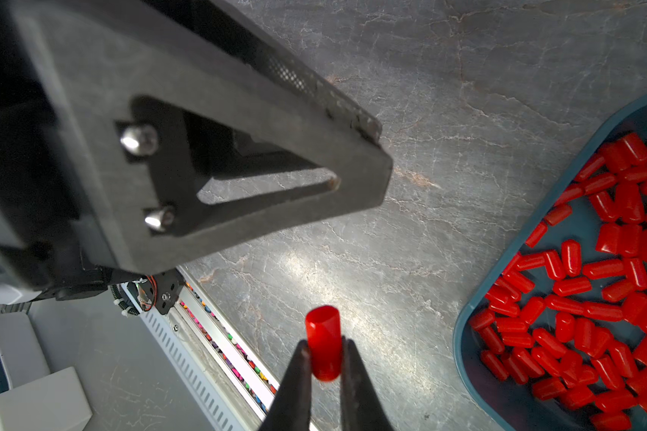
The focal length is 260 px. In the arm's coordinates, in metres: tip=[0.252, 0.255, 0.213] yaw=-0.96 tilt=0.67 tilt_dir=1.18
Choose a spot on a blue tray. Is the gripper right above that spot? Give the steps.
Blue tray: pixel (537, 422)
Where the gripper would land: (324, 357)
Offset right in the image: about 0.109 m
Offset up in the image: about -0.095 m
Image right, in the arm's axes = (cos(yaw), sin(yaw)) = (cos(-0.96), sin(-0.96)) = (0.574, -0.819)
Image up, in the arm's axes = (-sin(yaw), cos(yaw)) = (0.819, 0.574)
Move = offset right * image right + offset up * image up = 0.109 * (0.574, -0.819) + (-0.095) * (0.819, 0.574) = (-0.015, -0.144) m
Goal = tip + move = (0.252, 0.255) + (-0.015, -0.144) = (0.237, 0.111) m
Distance to move = sqrt((-0.015)^2 + (-0.144)^2) = 0.145 m
Lined up (within 0.02 m)? 0.145 >= 0.02, so no
